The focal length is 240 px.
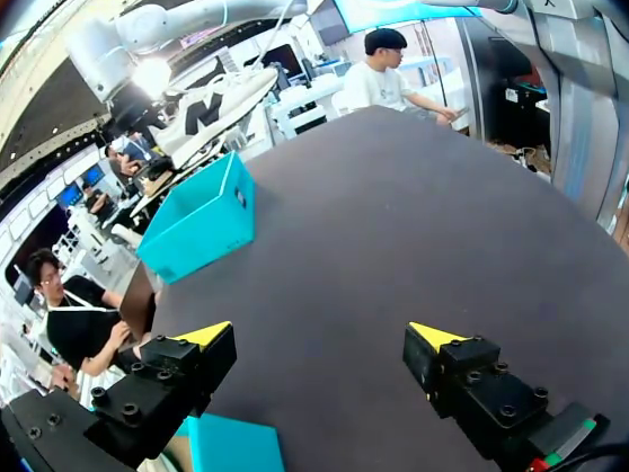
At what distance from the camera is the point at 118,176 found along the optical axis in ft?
8.568

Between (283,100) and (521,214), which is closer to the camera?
(521,214)

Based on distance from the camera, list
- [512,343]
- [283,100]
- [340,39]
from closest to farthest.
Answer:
1. [512,343]
2. [283,100]
3. [340,39]

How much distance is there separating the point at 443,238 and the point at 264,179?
63.1 cm

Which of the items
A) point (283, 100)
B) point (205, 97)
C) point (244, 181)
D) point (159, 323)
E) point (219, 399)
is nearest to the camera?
point (219, 399)

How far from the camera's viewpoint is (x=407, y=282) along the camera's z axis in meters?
0.327

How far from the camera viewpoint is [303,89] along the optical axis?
76.00 inches

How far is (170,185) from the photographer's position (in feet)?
6.221

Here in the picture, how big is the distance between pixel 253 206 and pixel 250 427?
57.0cm

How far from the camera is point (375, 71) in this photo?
3.802ft

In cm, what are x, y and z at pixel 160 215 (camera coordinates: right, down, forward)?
(-49.9, -6.6, 65.7)

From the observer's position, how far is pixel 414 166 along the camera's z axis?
526 millimetres

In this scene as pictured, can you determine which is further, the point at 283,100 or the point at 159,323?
the point at 283,100

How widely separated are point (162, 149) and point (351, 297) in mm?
460

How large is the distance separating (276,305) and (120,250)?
11.783 ft

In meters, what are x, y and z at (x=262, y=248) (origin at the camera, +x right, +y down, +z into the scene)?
(-0.116, 0.027, 0.521)

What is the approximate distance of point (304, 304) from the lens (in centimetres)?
37.0

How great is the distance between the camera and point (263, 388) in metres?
0.287

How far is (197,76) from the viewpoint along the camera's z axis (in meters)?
4.350

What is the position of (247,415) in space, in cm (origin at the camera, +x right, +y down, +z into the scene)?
(-9.7, 25.4, 25.9)

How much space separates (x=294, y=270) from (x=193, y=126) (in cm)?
33.9

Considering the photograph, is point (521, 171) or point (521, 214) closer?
point (521, 214)

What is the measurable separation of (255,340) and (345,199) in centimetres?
35.1
